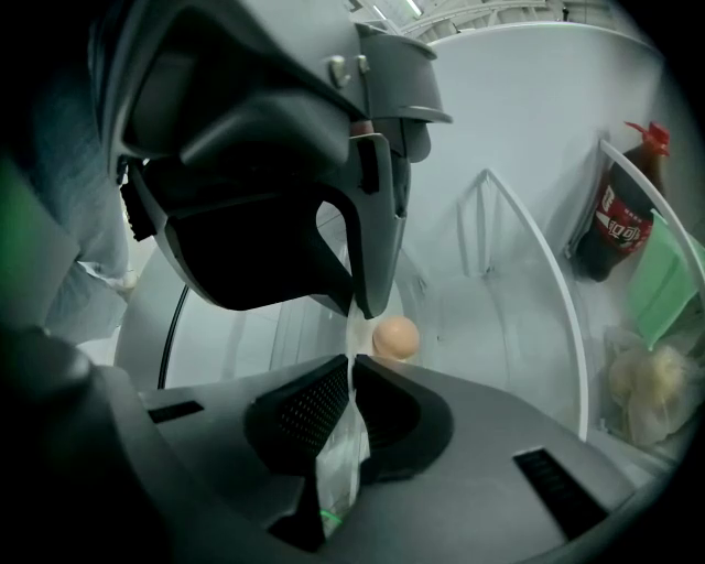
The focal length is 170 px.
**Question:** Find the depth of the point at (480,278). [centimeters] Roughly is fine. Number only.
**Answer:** 34

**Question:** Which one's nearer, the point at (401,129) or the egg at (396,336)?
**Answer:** point at (401,129)

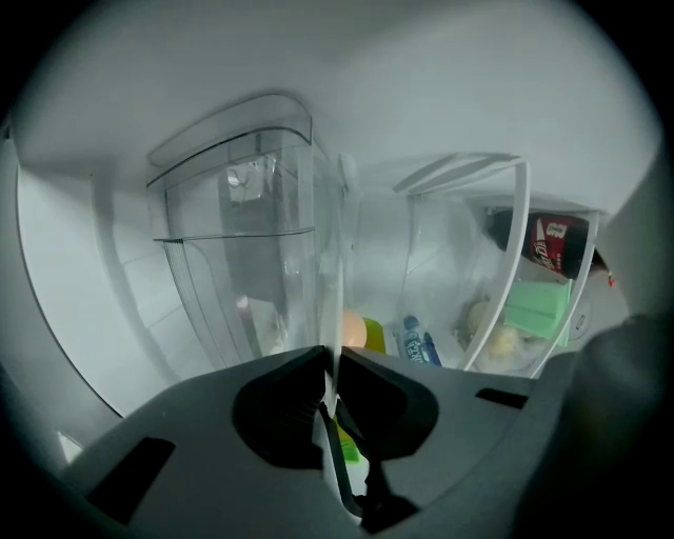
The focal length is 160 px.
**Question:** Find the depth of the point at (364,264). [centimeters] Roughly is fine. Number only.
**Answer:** 39

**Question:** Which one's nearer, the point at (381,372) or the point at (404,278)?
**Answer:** point at (381,372)

